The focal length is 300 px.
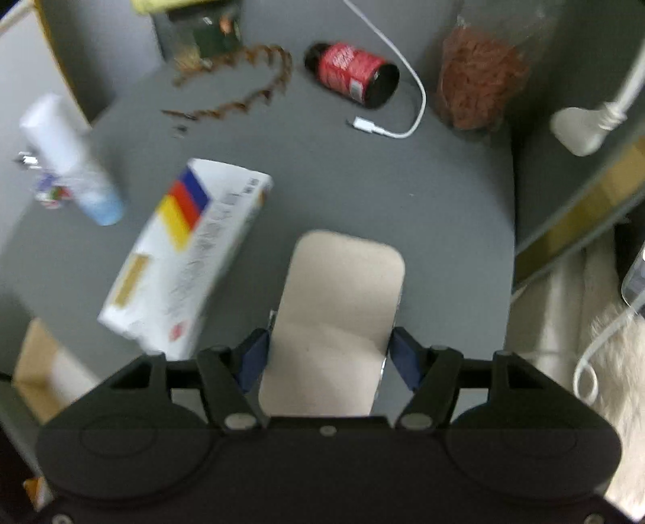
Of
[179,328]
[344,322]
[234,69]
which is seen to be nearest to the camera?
[344,322]

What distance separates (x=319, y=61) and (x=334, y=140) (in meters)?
0.111

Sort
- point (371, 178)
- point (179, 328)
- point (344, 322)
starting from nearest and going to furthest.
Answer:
point (344, 322) → point (179, 328) → point (371, 178)

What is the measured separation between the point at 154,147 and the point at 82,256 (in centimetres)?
15.0

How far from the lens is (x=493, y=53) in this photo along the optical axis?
216 millimetres

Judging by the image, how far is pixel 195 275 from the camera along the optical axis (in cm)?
21.5

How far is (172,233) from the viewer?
0.222 metres

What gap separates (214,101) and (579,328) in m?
0.478

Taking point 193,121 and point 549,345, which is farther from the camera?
point 193,121

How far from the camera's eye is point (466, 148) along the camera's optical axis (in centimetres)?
30.0

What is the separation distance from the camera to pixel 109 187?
0.670ft

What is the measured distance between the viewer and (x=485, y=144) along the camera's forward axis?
0.306 metres

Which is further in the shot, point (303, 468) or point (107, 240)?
point (107, 240)

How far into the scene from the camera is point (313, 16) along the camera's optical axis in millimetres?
310

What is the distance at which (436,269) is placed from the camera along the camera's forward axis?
0.235 metres

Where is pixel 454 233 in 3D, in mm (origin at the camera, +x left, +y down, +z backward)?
(-111, -24, -251)

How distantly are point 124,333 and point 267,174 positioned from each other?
7.29 inches

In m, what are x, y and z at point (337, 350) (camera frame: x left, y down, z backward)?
(-0.003, 0.039, -0.127)

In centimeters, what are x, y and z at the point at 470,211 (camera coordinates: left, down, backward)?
(-13.4, -4.7, -26.3)

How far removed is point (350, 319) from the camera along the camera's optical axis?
0.129 meters

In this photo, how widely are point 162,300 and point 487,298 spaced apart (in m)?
0.264

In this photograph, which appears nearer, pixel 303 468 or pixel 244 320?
pixel 303 468

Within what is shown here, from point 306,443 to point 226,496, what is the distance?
1.9 cm
